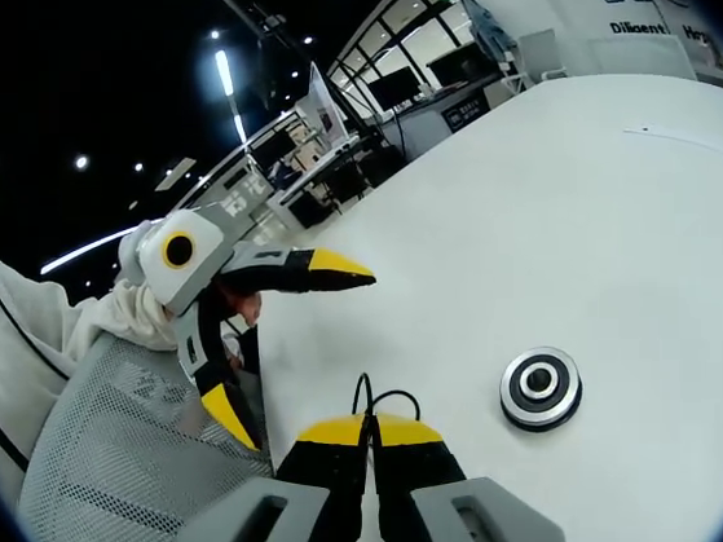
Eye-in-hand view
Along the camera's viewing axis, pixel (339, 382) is 8.3 in out.
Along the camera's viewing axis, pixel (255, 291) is 9.0 in out.
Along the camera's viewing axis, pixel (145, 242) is 6.2 in out.
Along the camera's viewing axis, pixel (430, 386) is 6.3 in out.
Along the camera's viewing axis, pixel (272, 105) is 33.5 in out.
